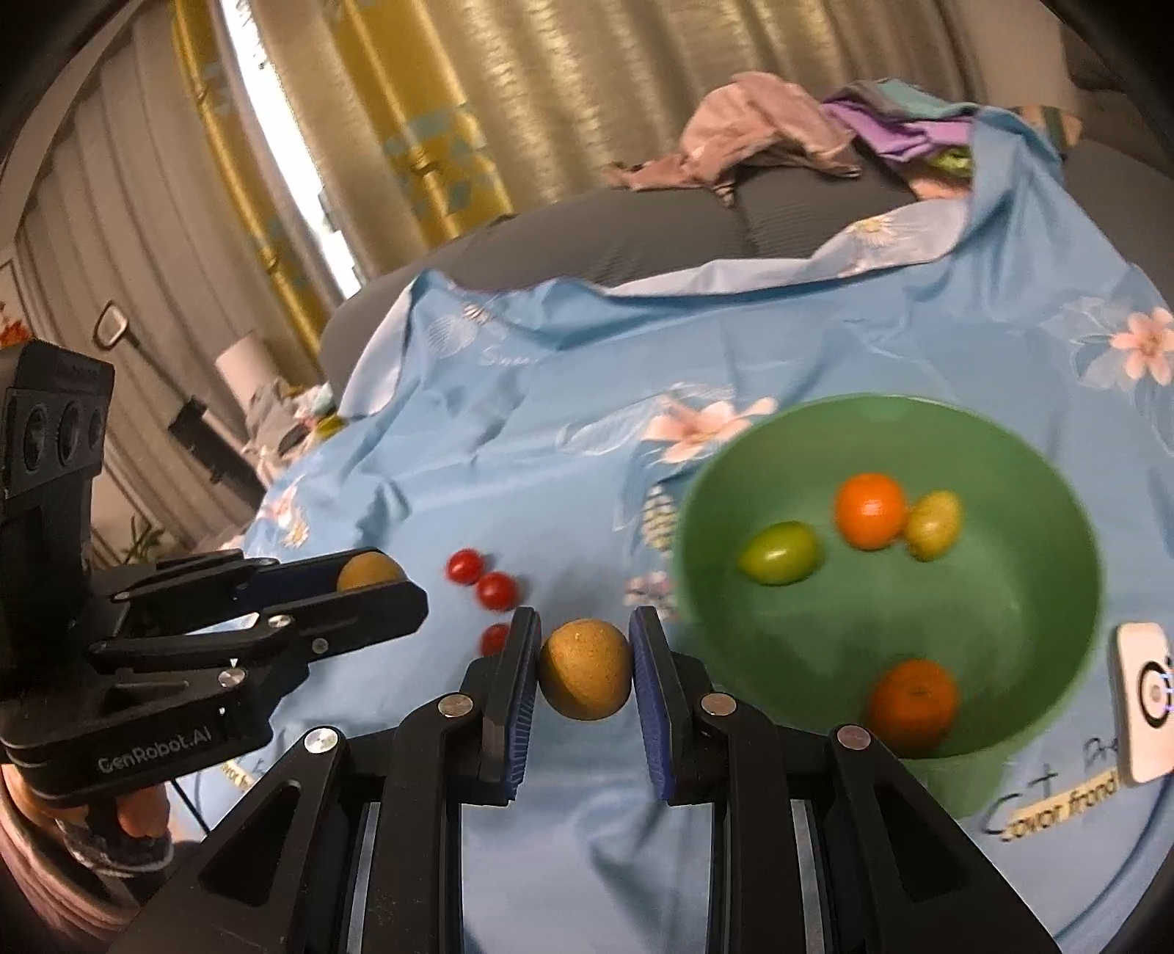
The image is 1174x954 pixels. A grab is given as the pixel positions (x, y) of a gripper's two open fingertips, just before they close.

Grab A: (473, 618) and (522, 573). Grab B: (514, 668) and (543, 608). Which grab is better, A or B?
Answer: A

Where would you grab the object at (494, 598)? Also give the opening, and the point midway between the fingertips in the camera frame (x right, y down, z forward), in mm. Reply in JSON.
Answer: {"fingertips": [[473, 619], [529, 577]], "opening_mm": 48, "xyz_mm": [-56, 64, 296]}

